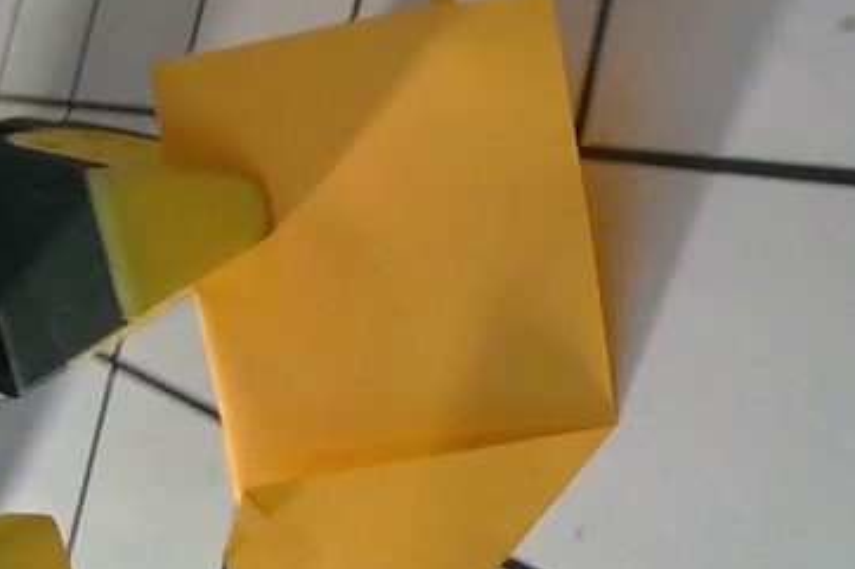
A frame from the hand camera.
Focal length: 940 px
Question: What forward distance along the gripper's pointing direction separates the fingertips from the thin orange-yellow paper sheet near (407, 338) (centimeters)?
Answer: 11.2 cm along the approach axis.

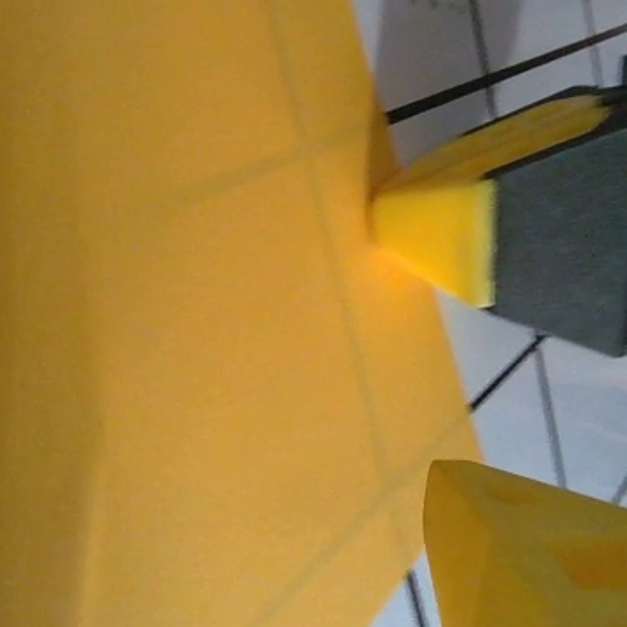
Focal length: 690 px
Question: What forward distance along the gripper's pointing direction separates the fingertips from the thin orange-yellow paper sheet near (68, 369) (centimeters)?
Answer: 3.7 cm along the approach axis.

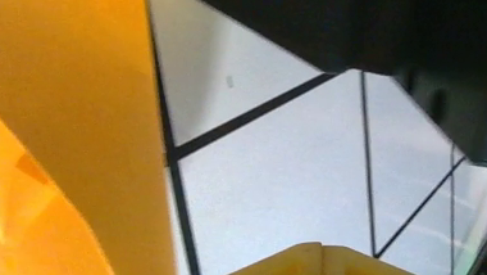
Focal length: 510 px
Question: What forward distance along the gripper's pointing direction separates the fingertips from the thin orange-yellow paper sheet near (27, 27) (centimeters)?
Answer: 2.7 cm along the approach axis.

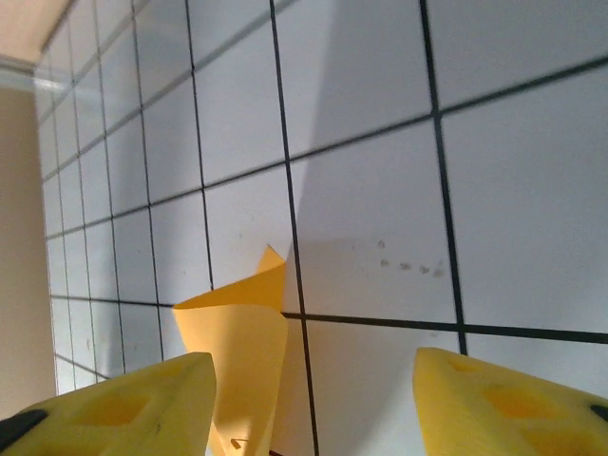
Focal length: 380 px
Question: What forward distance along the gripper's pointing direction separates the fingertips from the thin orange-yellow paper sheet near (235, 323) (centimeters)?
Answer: 9.4 cm along the approach axis.

